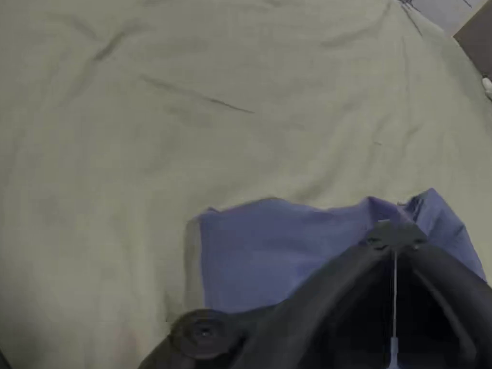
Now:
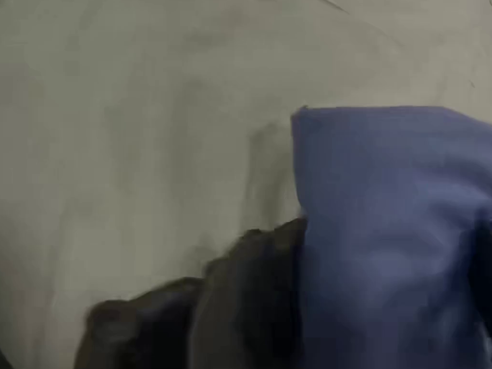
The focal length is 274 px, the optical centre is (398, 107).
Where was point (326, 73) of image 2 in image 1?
[237, 172]
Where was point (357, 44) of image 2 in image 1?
[261, 141]
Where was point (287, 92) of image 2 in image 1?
[211, 193]
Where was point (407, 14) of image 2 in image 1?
[313, 94]
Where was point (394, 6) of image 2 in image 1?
[300, 90]
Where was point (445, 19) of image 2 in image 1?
[355, 84]
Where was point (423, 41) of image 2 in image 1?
[326, 117]
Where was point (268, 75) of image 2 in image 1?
[198, 183]
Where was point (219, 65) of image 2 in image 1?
[167, 182]
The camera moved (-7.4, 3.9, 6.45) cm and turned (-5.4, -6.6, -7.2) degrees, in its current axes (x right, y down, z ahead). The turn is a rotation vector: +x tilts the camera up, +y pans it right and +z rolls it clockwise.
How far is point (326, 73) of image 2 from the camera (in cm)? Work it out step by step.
In image 1: (237, 172)
Lens distortion: too large to triangulate
Depth ≈ 15.5 cm
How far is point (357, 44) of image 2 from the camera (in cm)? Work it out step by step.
In image 1: (261, 141)
Lens distortion: too large to triangulate
Depth ≈ 19.0 cm
